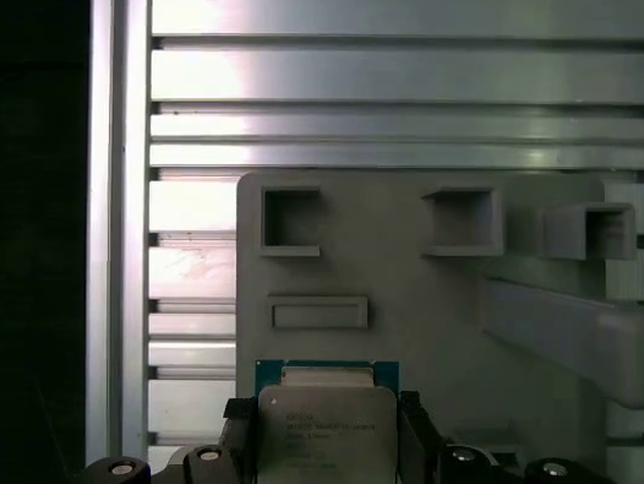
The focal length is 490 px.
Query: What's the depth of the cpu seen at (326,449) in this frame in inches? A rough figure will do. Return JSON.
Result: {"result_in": 6}
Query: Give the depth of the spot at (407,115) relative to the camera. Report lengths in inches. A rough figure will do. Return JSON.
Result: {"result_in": 12}
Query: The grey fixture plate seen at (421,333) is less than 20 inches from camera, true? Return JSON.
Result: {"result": true}
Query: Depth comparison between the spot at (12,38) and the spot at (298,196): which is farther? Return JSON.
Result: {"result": "spot at (12,38)"}
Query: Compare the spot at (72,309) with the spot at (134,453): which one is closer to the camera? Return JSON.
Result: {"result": "spot at (134,453)"}
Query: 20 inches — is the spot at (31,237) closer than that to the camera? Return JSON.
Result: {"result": false}
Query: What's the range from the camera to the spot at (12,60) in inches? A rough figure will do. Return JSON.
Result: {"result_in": 42}
